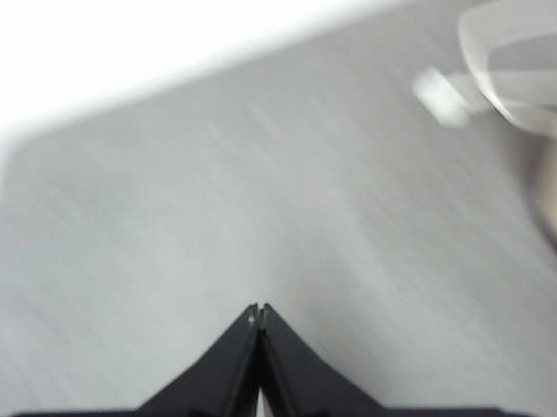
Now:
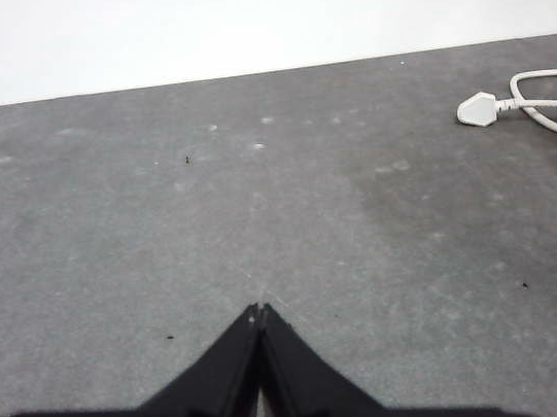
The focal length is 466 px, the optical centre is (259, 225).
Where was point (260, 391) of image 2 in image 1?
on the gripper
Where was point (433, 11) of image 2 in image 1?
out of view
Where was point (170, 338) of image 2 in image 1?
hidden
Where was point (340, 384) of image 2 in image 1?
on the gripper
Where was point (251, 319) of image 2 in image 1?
on the gripper
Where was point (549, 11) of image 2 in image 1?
out of view
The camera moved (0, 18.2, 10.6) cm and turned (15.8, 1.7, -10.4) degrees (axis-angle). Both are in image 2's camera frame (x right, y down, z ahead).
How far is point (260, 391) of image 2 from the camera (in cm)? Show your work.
In image 1: it moves with the camera, so can't triangulate
Estimated depth: about 12.0 cm
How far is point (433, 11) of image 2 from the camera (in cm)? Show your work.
In image 1: out of view, so can't triangulate
Estimated depth: about 70.4 cm
